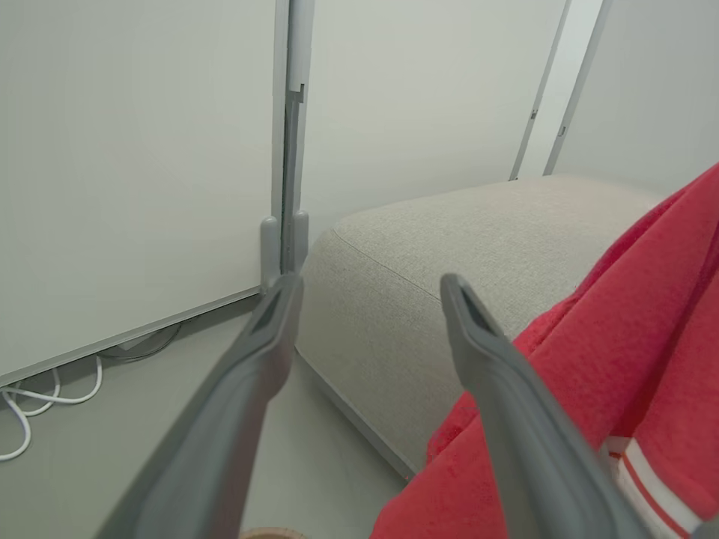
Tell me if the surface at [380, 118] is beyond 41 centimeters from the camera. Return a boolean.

true

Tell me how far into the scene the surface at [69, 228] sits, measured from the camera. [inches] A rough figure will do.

21 inches.

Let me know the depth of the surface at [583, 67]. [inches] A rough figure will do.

46 inches from the camera.

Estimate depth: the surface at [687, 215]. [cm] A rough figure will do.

That's 17 centimeters.

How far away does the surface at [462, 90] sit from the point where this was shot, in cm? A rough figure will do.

Depth: 100 centimeters.

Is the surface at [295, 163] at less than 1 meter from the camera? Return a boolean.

true

